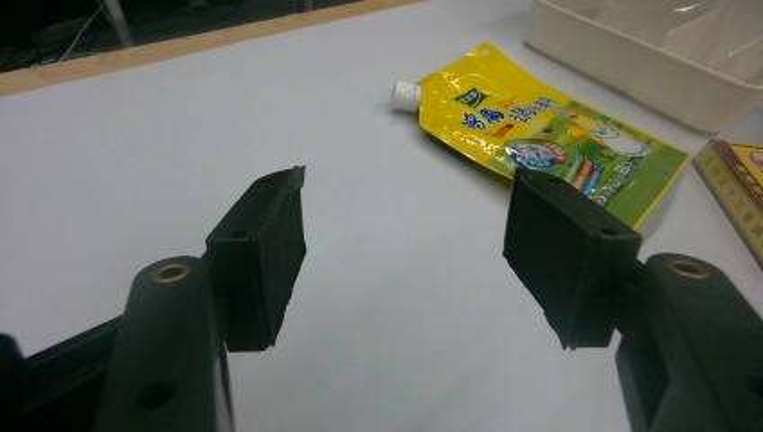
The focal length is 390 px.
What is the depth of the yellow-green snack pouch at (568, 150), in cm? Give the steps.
Physical size ≈ 20.0 cm
Edges: (432, 74), (658, 201)
Size in the image = √((658 - 432)² + (201 - 74)²) = 259 px
Depth = focal length · physical size / size in the image = 390 · 20.0 / 259 = 30.1 cm
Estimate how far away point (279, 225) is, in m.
0.088
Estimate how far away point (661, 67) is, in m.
0.335
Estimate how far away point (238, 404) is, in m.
0.162
